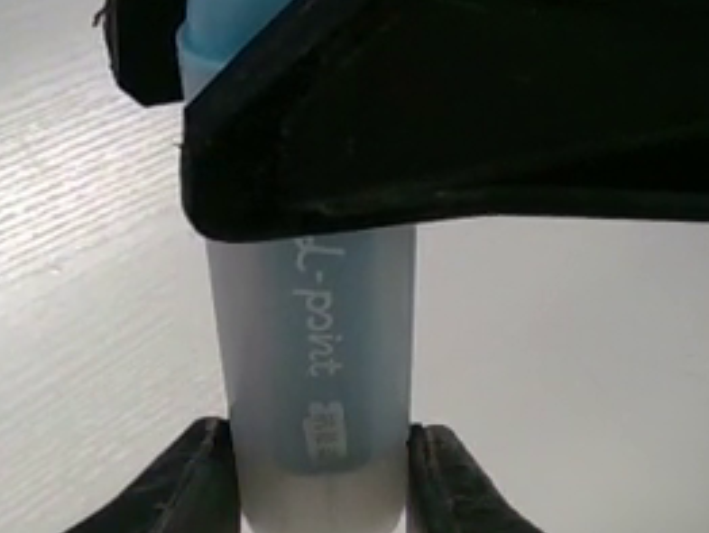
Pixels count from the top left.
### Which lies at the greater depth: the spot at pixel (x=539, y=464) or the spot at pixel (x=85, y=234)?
the spot at pixel (x=539, y=464)

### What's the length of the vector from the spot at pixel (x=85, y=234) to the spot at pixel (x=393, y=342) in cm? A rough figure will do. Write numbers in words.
twenty-seven centimetres

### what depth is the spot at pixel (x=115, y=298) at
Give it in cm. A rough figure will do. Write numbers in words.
thirty-six centimetres

